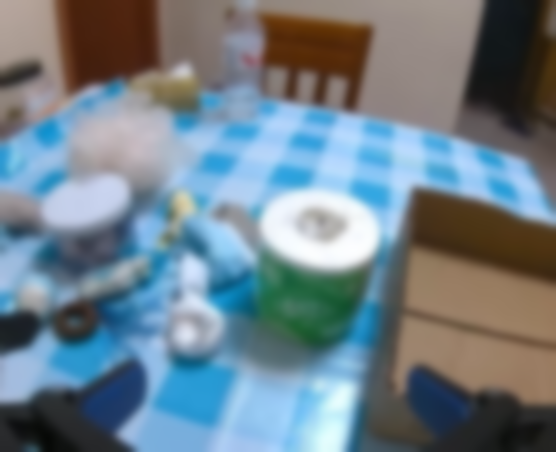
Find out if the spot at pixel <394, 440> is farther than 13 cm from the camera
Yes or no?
Yes
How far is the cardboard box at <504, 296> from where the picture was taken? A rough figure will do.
38 cm
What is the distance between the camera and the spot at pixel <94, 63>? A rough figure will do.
204 cm
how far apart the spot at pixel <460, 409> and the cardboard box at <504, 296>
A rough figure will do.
34 cm
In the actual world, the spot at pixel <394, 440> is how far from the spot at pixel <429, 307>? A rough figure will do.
14 cm
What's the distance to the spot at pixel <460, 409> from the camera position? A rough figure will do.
10 cm
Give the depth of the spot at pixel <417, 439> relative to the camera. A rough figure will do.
26 cm
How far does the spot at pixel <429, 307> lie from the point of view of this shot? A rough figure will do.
36 cm
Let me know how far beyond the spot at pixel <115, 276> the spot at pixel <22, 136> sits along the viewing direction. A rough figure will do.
20 cm
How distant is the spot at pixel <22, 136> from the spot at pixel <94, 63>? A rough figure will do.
180 cm
